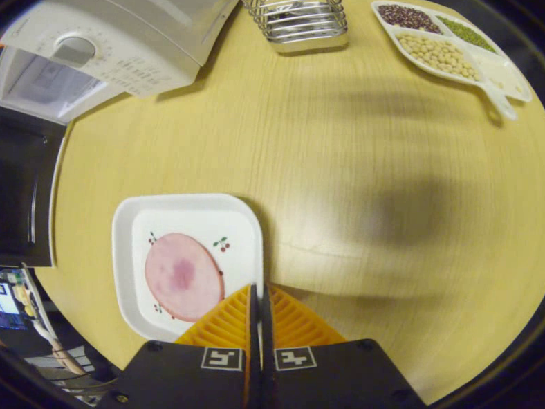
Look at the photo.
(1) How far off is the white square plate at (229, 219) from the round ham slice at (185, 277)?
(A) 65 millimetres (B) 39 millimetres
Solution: (A) 65 millimetres
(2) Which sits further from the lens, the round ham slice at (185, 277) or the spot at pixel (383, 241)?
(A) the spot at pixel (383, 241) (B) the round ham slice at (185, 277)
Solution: (B) the round ham slice at (185, 277)
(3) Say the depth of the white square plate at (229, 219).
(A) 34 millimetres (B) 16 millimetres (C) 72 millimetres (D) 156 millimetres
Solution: (D) 156 millimetres
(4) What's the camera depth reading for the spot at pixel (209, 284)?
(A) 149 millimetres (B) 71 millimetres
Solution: (A) 149 millimetres
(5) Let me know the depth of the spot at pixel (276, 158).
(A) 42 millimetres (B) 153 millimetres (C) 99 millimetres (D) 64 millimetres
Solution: (B) 153 millimetres
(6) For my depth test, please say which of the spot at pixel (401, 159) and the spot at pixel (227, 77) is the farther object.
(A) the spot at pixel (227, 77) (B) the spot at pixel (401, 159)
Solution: (A) the spot at pixel (227, 77)
